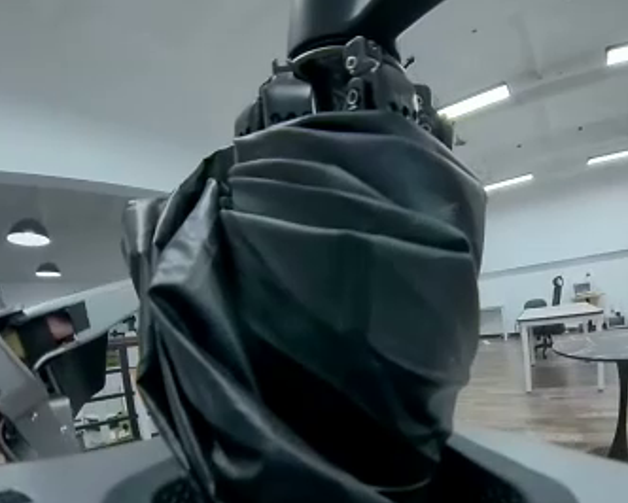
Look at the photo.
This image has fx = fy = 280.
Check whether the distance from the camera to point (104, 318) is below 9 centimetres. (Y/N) N
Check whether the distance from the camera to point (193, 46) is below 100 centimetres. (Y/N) N
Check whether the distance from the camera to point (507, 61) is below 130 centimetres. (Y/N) N
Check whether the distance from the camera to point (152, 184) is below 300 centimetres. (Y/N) Y
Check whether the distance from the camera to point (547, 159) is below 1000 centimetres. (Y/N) Y
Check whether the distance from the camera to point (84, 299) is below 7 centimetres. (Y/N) N
